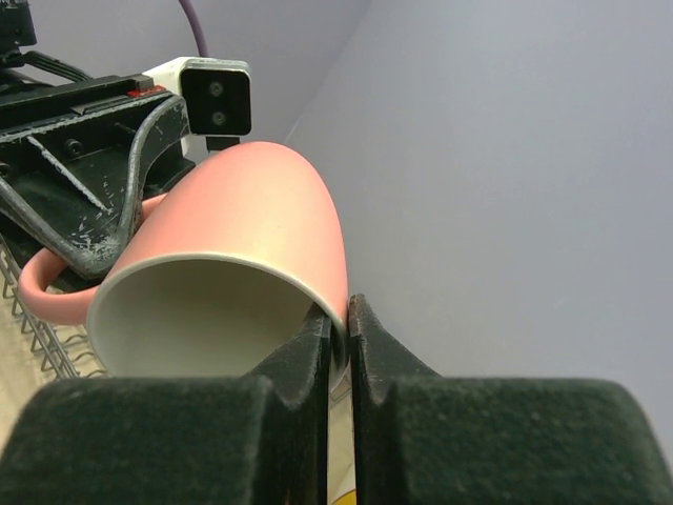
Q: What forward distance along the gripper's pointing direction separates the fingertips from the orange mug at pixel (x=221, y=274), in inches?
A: ~0.9 inches
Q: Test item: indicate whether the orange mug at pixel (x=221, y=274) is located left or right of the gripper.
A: Left
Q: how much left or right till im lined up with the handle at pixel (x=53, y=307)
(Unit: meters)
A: Left: 0.096 meters
